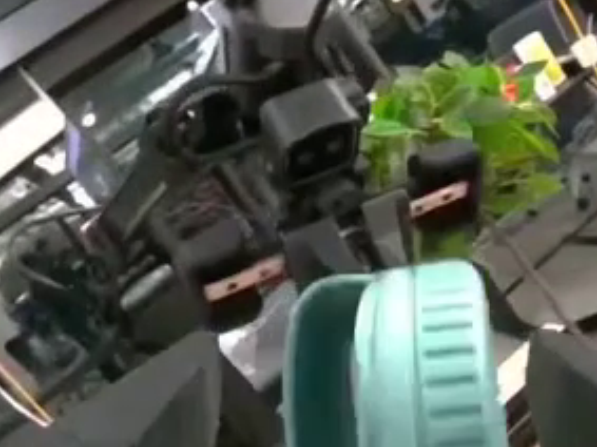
- From this vantage point, how far off is the spot at pixel column 557, row 389?
- ~9.2 cm
- What is the depth value of the spot at pixel column 72, row 60?
- ~375.4 cm
- what is distance between the spot at pixel column 557, row 389 and the spot at pixel column 72, row 60
- ~397.5 cm
- Where along the depth axis is the spot at pixel column 159, row 150, counting from the camera?
- ~53.3 cm
